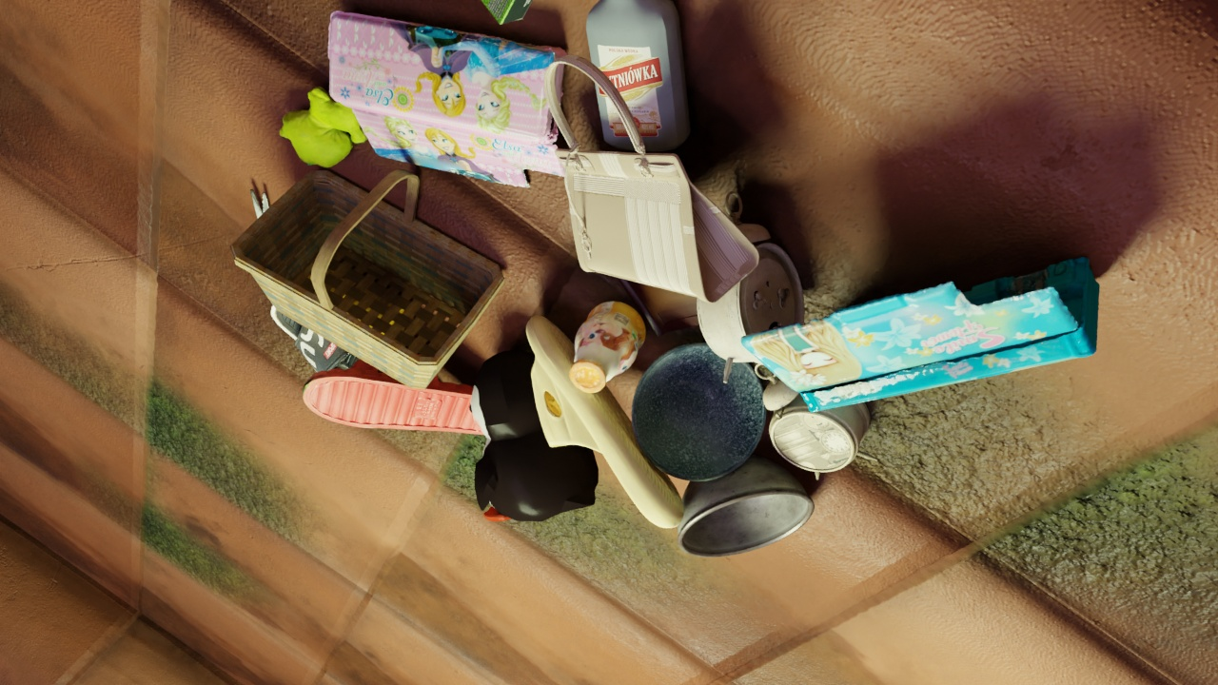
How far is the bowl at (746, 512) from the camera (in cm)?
91.7
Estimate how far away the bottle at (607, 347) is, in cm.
85.3
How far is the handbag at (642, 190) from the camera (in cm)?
69.9
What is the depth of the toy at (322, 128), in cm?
89.0
